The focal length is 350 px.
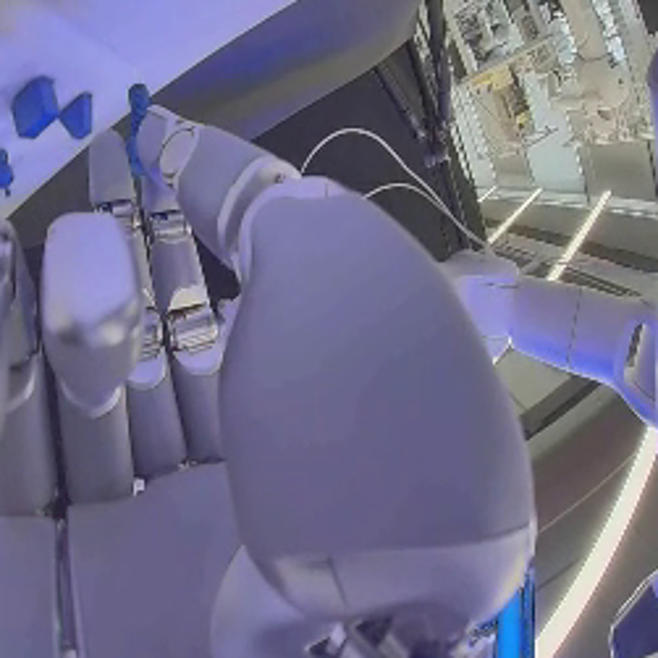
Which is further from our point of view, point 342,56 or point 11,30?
point 342,56

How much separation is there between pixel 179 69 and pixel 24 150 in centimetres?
12.1

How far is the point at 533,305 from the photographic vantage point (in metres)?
0.430

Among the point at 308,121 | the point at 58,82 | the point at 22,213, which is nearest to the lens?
the point at 58,82

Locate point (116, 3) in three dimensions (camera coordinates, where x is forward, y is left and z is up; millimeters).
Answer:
(104, 88, 112)

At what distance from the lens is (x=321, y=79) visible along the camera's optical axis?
48.1 centimetres

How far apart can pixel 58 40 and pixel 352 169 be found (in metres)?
0.603

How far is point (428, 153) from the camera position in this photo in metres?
0.677

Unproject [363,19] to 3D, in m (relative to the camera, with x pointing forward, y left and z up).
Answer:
(0.328, -0.050, 0.268)

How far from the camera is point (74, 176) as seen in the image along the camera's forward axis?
0.264m

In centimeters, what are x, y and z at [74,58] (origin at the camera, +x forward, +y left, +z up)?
(11.6, 11.9, 10.2)

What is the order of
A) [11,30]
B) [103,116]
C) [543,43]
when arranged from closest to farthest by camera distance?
[11,30], [103,116], [543,43]

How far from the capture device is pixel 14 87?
0.101 m

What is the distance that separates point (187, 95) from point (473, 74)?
10.630ft

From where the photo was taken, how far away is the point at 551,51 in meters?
2.403

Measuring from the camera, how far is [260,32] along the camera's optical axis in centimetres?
22.8

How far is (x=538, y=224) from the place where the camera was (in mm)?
3918

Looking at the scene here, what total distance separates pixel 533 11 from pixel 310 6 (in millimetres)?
3429

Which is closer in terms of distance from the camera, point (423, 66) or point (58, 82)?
point (58, 82)

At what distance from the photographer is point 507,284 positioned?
0.445 metres

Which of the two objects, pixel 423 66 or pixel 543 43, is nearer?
pixel 423 66

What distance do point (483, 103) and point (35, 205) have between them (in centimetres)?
352.1

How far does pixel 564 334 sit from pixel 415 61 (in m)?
0.530
